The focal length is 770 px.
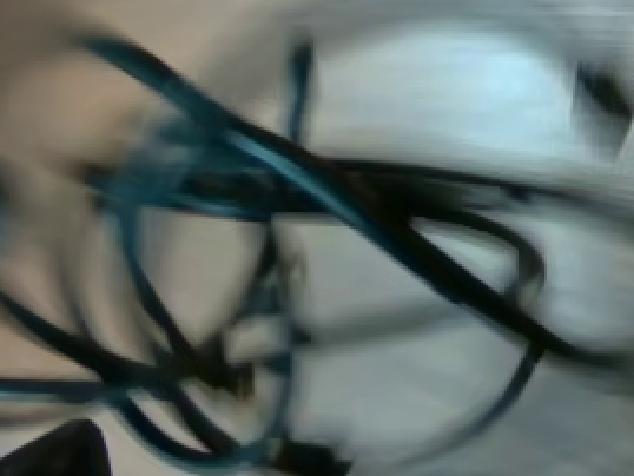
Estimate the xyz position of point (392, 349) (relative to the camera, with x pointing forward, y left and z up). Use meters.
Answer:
(0.400, -0.040, -0.057)

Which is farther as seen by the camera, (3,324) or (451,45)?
(3,324)

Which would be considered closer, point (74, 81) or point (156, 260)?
point (156, 260)

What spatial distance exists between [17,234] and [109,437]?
255mm

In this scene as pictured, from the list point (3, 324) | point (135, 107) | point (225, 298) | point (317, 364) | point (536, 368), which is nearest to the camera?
point (536, 368)

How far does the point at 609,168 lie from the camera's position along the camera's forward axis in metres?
0.310

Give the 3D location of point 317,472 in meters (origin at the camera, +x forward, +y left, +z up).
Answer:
(0.437, -0.002, -0.128)

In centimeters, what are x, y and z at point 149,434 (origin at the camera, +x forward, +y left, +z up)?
(56.9, 11.1, -13.5)

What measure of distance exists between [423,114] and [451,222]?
0.061 m

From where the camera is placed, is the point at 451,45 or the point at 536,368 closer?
the point at 536,368

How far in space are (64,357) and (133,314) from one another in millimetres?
113

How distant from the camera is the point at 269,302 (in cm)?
48.0

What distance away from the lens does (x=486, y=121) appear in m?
0.363

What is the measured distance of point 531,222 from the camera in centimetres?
33.9

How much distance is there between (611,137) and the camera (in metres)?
0.310

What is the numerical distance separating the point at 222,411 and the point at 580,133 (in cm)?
29.6

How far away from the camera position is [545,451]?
327mm

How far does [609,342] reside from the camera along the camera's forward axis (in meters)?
0.306

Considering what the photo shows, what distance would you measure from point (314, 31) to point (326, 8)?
16 mm

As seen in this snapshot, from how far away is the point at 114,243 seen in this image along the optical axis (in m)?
0.632

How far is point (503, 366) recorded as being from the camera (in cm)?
34.7

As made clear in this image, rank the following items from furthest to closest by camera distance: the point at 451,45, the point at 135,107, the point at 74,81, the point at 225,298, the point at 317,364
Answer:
1. the point at 74,81
2. the point at 135,107
3. the point at 225,298
4. the point at 317,364
5. the point at 451,45

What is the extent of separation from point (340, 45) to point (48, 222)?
385 millimetres
